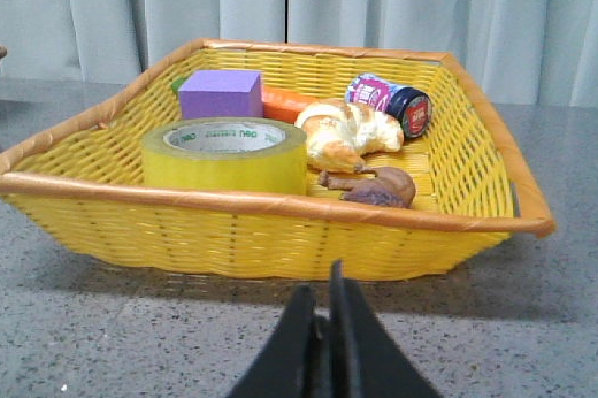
(1) What is the fingertip distance to the purple block at column 219, row 94?
Solution: 0.372 m
(2) What's the distance from my viewpoint to the yellow basket at column 263, row 235?
Solution: 0.285 m
(3) How much left-right adjustment before the fingers are lined up with the yellow basket at column 263, row 235?
Solution: 0.030 m left
(4) Give the distance from the end effector fingertips to the tape at column 224, row 153.
Solution: 0.239 m
